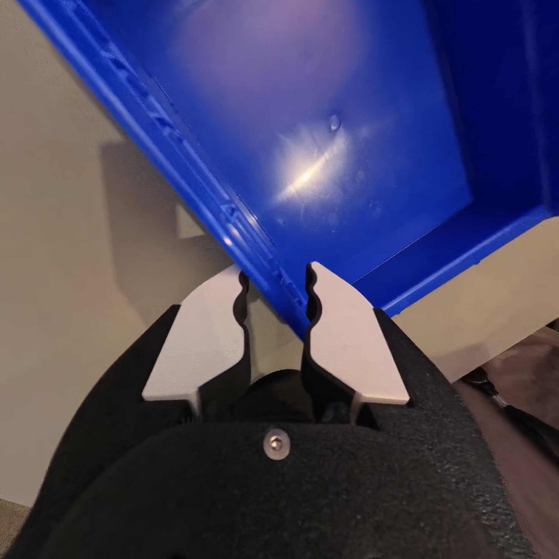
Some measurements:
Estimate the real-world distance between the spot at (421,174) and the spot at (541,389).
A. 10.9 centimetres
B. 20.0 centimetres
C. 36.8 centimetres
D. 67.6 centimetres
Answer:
C
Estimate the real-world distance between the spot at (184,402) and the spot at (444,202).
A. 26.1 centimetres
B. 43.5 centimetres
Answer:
A
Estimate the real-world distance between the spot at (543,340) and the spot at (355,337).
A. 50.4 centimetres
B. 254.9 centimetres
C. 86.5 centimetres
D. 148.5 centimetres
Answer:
A
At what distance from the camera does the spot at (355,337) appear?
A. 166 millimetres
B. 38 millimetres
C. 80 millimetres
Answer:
C
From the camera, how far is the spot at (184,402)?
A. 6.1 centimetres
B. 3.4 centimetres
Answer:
A
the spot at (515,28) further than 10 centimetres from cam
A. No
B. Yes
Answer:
B
